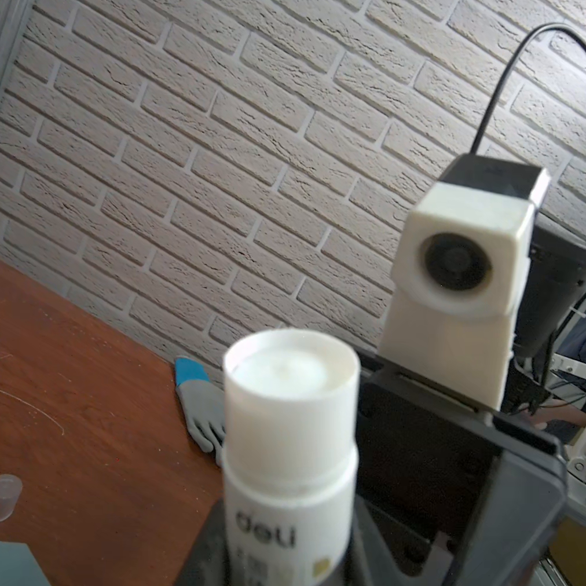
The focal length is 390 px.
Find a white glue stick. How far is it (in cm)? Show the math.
Position in the image: (292, 372)
Edges: (223, 476), (355, 478)
Size in the image = √((355 - 223)² + (478 - 476)²) = 132 px
Actual size ≈ 2.3 cm
Distance from the camera = focal length · actual size / size in the image = 390 · 2.3 / 132 = 6.8 cm
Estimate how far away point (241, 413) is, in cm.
6.4
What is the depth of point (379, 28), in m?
0.606
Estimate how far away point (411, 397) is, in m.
0.149
